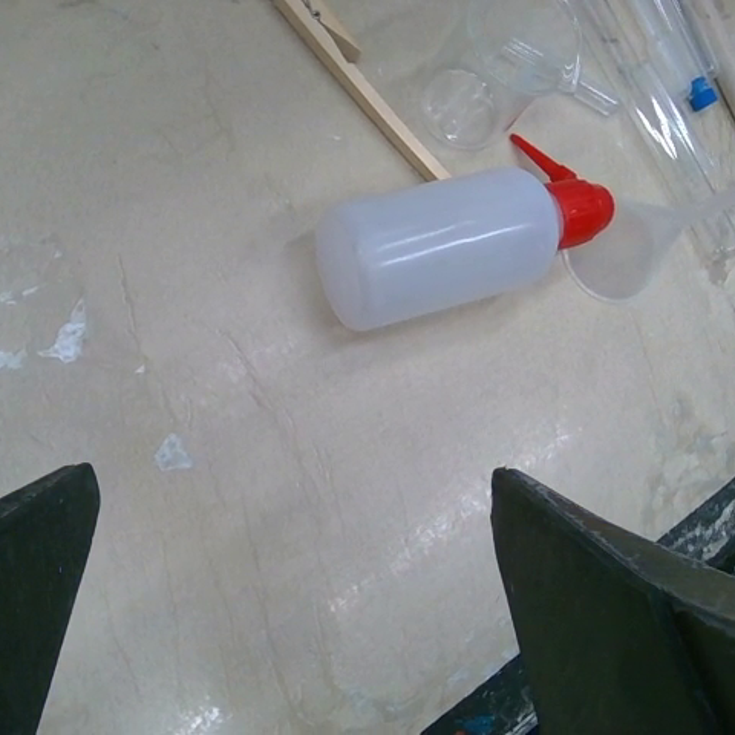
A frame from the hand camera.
> Taking x as the pixel column, increasing rightward, which object would argmax over x return: the plastic funnel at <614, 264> or the bottle at <426, 248>?
Options: the bottle | the plastic funnel
the plastic funnel
> If a robot told to pick up whichever of the plastic funnel or the bottle at <426, 248> is on the left grabbed the wrong one, which did it grab?
Options: the plastic funnel | the bottle
the plastic funnel
